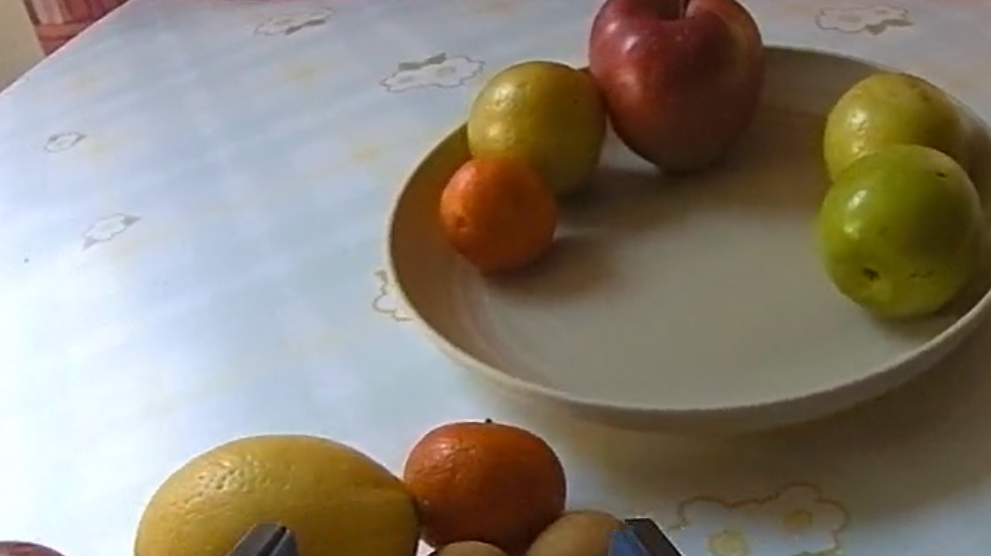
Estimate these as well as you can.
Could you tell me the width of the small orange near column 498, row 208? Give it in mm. 37 mm
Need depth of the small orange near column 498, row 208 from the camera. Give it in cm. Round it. 32 cm
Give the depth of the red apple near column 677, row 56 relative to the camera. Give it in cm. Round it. 32 cm
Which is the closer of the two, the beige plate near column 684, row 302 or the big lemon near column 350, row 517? the big lemon
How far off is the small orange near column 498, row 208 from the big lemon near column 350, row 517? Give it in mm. 134 mm
